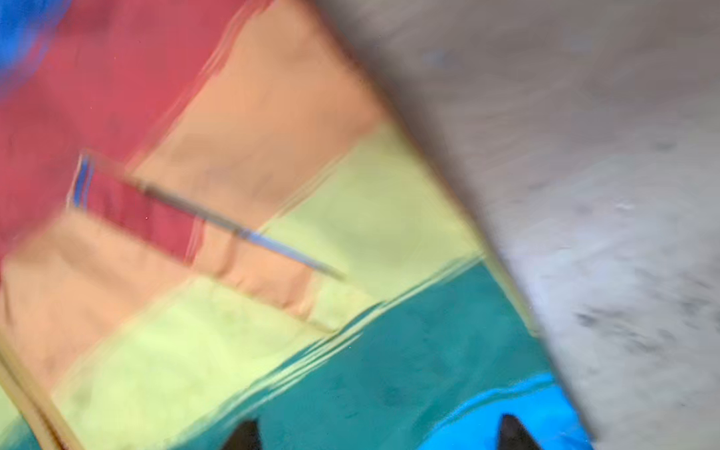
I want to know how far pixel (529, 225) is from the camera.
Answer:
Depth: 0.169 m.
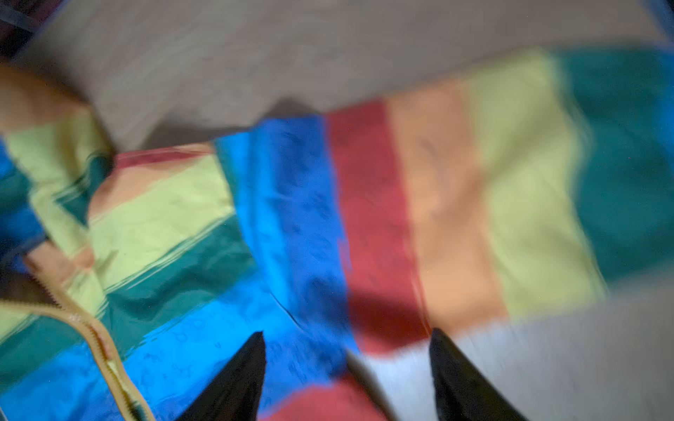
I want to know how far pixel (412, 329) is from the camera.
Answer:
Depth: 0.185 m.
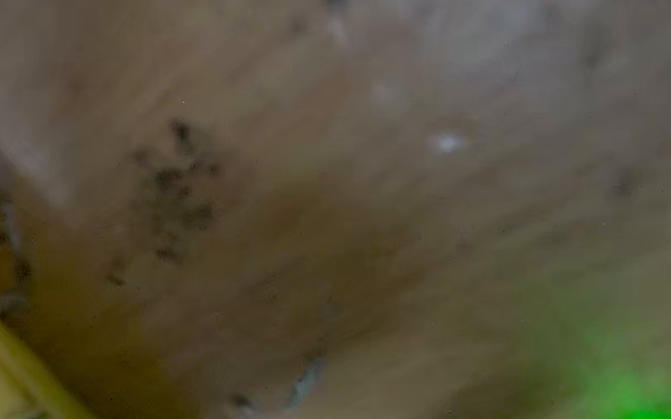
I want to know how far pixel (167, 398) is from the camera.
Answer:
Depth: 0.066 m.
